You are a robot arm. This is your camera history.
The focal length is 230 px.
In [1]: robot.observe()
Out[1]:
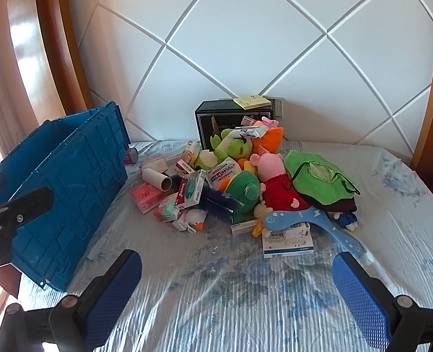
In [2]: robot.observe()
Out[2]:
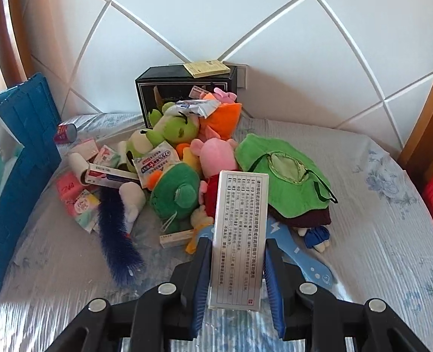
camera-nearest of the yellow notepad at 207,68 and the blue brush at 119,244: the blue brush
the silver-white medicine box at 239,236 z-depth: 11.1 cm
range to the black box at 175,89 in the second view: 61.0 cm
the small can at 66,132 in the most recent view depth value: 69.7 cm
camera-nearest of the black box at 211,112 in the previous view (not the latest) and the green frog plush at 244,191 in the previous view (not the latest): the green frog plush
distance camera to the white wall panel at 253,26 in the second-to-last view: 69.4 cm
